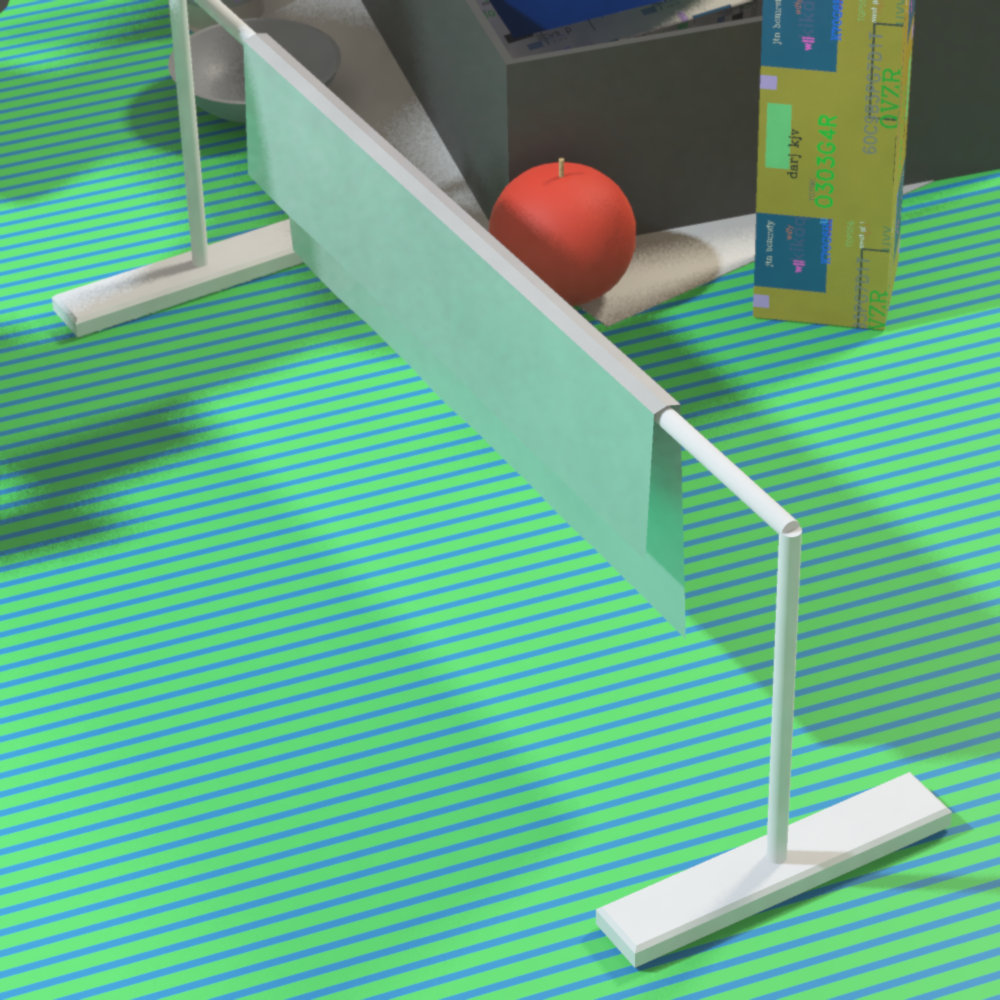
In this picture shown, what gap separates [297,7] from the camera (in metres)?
2.002

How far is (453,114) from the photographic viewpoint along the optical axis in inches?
72.26

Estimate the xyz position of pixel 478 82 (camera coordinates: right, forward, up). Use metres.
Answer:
(-0.011, 1.767, 0.223)

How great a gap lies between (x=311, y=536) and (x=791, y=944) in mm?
350

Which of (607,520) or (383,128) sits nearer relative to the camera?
(607,520)

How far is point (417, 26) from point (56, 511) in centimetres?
42.1

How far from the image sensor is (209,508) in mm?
1605

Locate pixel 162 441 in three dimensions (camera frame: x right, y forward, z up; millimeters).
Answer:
(-168, 1650, 29)

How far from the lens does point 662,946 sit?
1.352 metres

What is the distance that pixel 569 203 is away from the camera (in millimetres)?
1693

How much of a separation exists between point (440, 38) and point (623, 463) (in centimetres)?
52.4

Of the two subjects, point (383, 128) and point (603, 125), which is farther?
point (383, 128)

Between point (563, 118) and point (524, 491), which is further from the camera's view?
point (563, 118)

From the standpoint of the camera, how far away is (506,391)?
4.752 ft

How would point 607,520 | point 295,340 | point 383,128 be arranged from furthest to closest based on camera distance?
point 383,128, point 295,340, point 607,520

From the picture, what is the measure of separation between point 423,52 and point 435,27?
0.041 m

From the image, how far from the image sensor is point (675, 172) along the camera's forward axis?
1775 millimetres

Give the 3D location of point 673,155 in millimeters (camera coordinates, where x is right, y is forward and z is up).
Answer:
(93, 1768, 184)

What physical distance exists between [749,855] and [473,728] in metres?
0.152

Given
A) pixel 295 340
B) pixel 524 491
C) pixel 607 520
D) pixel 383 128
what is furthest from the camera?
pixel 383 128

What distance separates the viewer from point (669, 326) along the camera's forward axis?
1.723 m

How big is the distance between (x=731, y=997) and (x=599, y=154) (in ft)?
1.861

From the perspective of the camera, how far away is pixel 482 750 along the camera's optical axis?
4.793 ft
